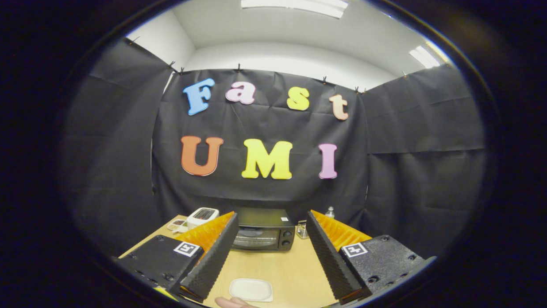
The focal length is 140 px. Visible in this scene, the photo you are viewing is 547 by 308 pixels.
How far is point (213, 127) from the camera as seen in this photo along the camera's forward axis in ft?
3.42

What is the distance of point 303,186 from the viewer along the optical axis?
1.03m

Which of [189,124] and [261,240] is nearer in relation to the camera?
[261,240]

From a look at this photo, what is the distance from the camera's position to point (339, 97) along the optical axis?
1.33 metres

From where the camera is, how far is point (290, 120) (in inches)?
46.61

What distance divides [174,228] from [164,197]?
1.398 ft

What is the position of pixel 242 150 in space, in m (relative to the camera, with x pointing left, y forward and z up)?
(0.224, 1.041, 0.031)

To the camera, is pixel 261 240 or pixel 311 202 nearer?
pixel 261 240

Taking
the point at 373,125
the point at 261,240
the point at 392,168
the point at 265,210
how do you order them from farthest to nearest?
1. the point at 373,125
2. the point at 392,168
3. the point at 265,210
4. the point at 261,240

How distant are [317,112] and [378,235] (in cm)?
141.5

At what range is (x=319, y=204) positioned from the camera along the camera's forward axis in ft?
3.40

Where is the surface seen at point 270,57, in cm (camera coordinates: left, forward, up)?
(3.7, 134.2, 130.6)

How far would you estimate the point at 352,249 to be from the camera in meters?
0.06

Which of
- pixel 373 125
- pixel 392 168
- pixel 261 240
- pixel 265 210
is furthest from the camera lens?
pixel 373 125

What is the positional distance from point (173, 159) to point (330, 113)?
4.667ft

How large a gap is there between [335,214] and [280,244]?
28.64 inches

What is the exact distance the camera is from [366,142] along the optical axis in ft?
4.01

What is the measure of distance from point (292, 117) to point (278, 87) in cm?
38.2

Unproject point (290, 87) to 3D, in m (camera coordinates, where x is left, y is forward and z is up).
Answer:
(-0.168, 1.277, 0.753)

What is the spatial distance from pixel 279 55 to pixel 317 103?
891 mm

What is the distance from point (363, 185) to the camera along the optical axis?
112.0 centimetres

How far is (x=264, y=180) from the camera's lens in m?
1.00
